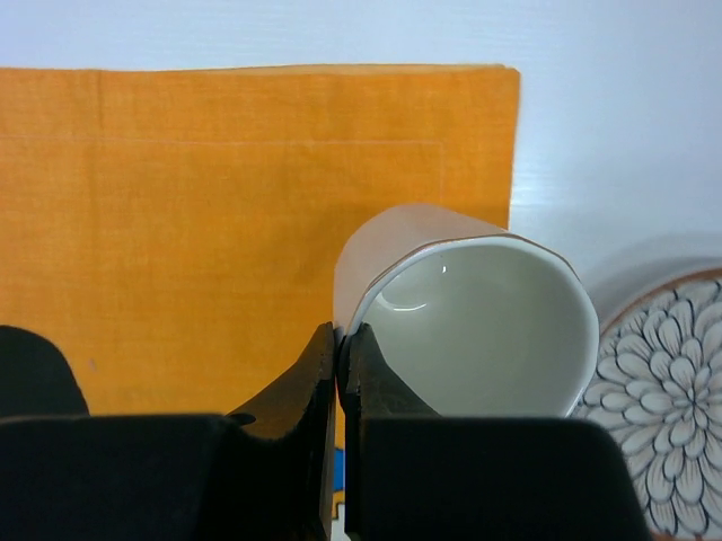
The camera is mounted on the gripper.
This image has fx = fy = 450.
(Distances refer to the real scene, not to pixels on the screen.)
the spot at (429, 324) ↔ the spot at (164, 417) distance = 18.8 cm.
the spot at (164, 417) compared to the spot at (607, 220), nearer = The spot at (164, 417).
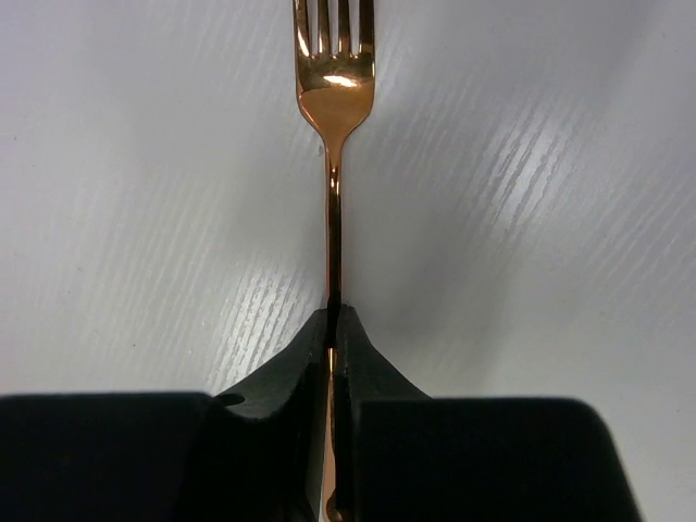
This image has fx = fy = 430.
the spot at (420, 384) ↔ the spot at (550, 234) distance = 6.7 cm.
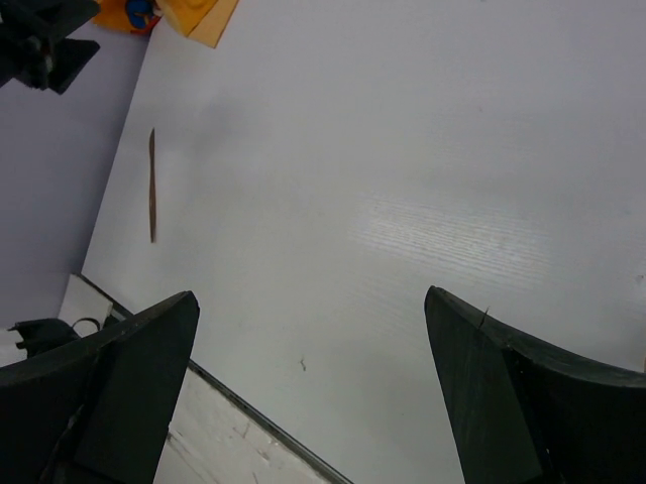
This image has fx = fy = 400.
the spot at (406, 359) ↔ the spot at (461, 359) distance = 24.2 cm.
